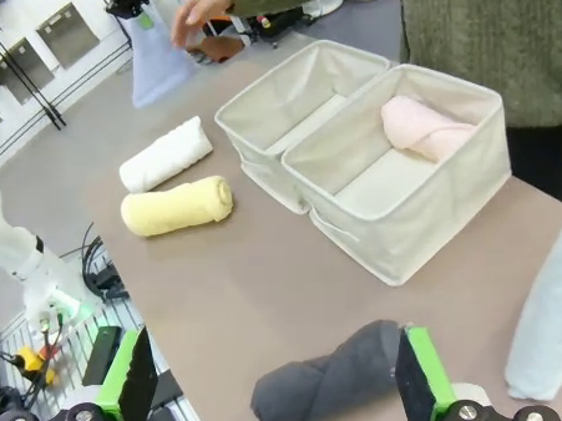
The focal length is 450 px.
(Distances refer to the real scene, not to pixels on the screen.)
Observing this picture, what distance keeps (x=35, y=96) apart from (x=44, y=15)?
79.6 cm

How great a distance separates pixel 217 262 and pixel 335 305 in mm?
240

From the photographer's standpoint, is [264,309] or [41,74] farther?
[41,74]

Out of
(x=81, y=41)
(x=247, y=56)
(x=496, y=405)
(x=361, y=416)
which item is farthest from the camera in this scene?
(x=81, y=41)

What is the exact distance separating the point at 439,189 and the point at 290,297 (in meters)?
0.272

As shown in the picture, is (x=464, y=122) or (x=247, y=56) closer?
(x=464, y=122)

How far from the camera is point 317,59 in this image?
0.888m

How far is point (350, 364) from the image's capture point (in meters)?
0.487

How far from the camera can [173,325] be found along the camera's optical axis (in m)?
0.724

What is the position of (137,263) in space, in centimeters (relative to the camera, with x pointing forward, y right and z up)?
(85.8, -28.2, -10.4)

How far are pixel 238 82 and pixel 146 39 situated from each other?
369 millimetres

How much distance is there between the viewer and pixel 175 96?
3.263 metres

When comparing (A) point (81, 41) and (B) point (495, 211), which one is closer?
(B) point (495, 211)

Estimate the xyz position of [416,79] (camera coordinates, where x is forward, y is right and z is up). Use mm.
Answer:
(704, 225, 217)

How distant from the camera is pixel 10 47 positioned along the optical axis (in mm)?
3510

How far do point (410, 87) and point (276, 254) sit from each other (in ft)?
1.187

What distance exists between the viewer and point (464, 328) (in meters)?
0.540

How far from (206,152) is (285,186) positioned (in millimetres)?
308

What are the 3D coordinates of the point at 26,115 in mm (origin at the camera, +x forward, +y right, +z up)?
(3883, -2480, 943)

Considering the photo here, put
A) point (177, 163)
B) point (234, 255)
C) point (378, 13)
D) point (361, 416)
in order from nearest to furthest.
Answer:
point (361, 416) → point (234, 255) → point (177, 163) → point (378, 13)

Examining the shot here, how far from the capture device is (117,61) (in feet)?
13.756

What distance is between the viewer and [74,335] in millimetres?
993

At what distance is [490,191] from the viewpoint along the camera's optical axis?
25.01 inches
